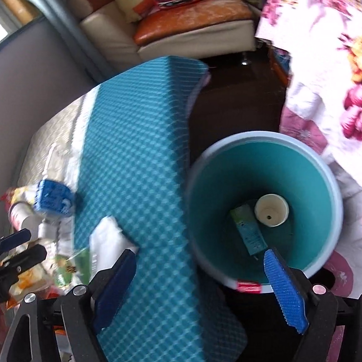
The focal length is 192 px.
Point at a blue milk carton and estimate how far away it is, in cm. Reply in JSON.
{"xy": [249, 231], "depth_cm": 45.1}
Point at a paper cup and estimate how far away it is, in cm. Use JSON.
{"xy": [272, 209], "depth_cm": 40.6}
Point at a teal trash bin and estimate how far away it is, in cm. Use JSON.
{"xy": [333, 224], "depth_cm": 21.6}
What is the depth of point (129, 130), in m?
0.28
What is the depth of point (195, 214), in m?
0.28
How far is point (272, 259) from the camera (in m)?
0.10
